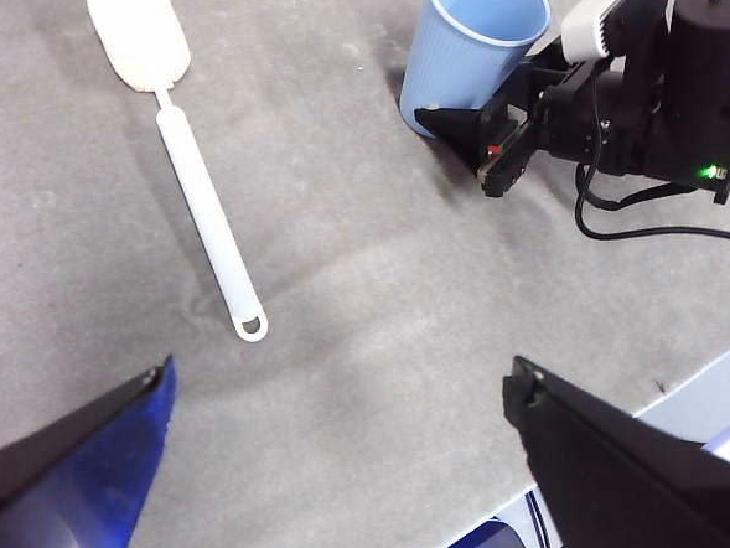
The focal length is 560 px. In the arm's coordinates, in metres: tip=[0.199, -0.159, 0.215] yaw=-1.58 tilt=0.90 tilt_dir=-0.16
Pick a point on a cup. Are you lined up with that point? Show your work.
Cup: at (483, 15)
Going straight down, the gripper lands at: (272, 512)
Gap right in the picture ≈ 0.122 m
Gap up in the picture ≈ 0.315 m
Picture right, in the arm's axes = (cos(yaw), sin(yaw)) = (cos(-1.58), sin(-1.58)) = (-0.009, -1.000)
Picture up, in the arm's axes = (-sin(yaw), cos(yaw)) = (1.000, -0.009)
Move = gap right * picture right + gap up * picture up = 0.122 * (-0.009, -1.000) + 0.315 * (1.000, -0.009) = (0.314, -0.125) m
New position = tip + move = (0.199, -0.159) + (0.314, -0.125) = (0.513, -0.284) m
Distance to move = sqrt(0.314^2 + (-0.125)^2) = 0.338 m
Lined up (within 0.02 m)? 0.338 >= 0.02, so no
